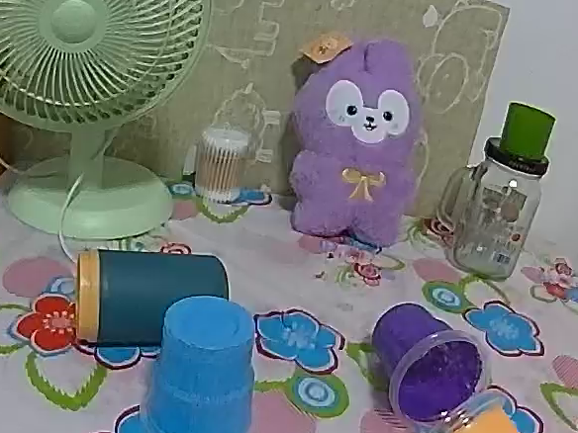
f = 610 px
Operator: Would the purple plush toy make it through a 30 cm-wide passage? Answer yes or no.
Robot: Yes.
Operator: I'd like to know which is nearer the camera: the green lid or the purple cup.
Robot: That would be the purple cup.
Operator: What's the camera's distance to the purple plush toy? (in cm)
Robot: Around 61.0 cm.
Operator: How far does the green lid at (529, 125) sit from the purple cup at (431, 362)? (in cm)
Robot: Straight line: 29.7 cm.
